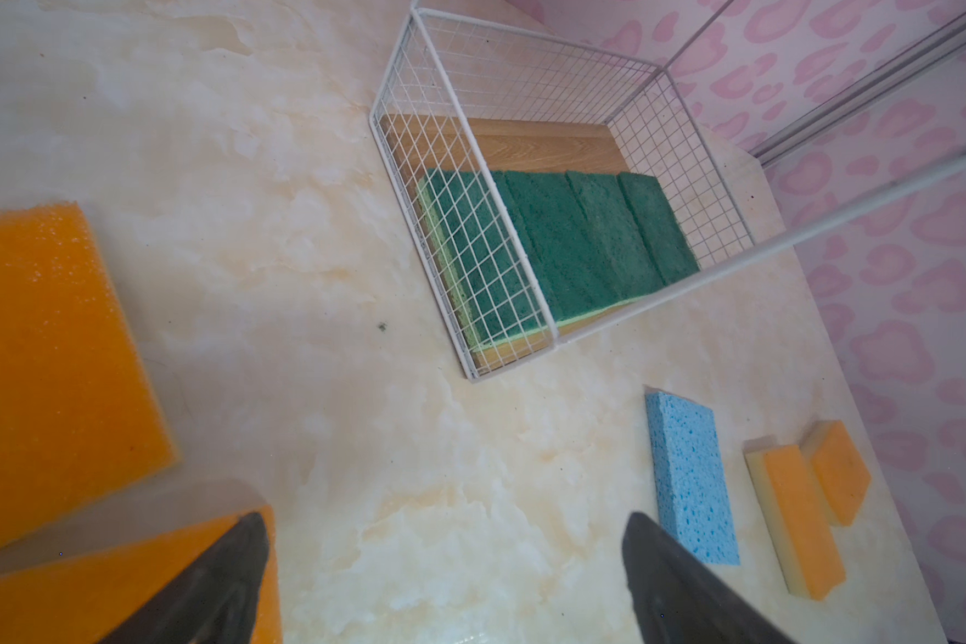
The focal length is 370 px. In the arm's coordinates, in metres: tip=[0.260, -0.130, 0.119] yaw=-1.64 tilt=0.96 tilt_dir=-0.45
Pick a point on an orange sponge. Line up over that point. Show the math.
Orange sponge: pixel (46, 429)
Where the gripper would land: (334, 514)
Gap right in the image: about -0.111 m
Gap up in the image: about 0.030 m
Image right, in the arm's axes = (cos(yaw), sin(yaw)) = (cos(-1.64), sin(-1.64)) = (-0.069, -0.998)
Image up, in the arm's axes = (-sin(yaw), cos(yaw)) = (0.998, -0.069)
Move = gap right * image right + gap up * image up = -0.111 * (-0.069, -0.998) + 0.030 * (0.998, -0.069) = (0.038, 0.109) m
Goal = tip + move = (0.260, -0.130) + (0.038, 0.109) = (0.298, -0.021) m
Length of the move = sqrt(0.038^2 + 0.109^2) = 0.115 m
Lined up already (within 0.02 m)? 0.115 >= 0.02, so no
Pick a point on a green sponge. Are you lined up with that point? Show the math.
Green sponge: pixel (647, 201)
Where the gripper would land: (334, 514)
Gap right in the image: about 0.271 m
Gap up in the image: about 0.254 m
Image right, in the arm's axes = (cos(yaw), sin(yaw)) = (cos(-1.64), sin(-1.64)) = (-0.069, -0.998)
Image up, in the arm's axes = (-sin(yaw), cos(yaw)) = (0.998, -0.069)
Move = gap right * image right + gap up * image up = 0.271 * (-0.069, -0.998) + 0.254 * (0.998, -0.069) = (0.235, -0.288) m
Goal = tip + move = (0.260, -0.130) + (0.235, -0.288) = (0.495, -0.418) m
Length of the move = sqrt(0.235^2 + (-0.288)^2) = 0.372 m
Lined up (within 0.02 m)? 0.372 >= 0.02, so no
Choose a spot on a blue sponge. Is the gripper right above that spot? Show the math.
Blue sponge: pixel (687, 459)
Where the gripper would land: (334, 514)
Gap right in the image: about 0.282 m
Gap up in the image: about 0.031 m
Image right, in the arm's axes = (cos(yaw), sin(yaw)) = (cos(-1.64), sin(-1.64)) = (-0.069, -0.998)
Image up, in the arm's axes = (-sin(yaw), cos(yaw)) = (0.998, -0.069)
Move = gap right * image right + gap up * image up = 0.282 * (-0.069, -0.998) + 0.031 * (0.998, -0.069) = (0.011, -0.284) m
Goal = tip + move = (0.260, -0.130) + (0.011, -0.284) = (0.271, -0.414) m
Length of the move = sqrt(0.011^2 + (-0.284)^2) = 0.284 m
Lined up (within 0.02 m)? 0.284 >= 0.02, so no
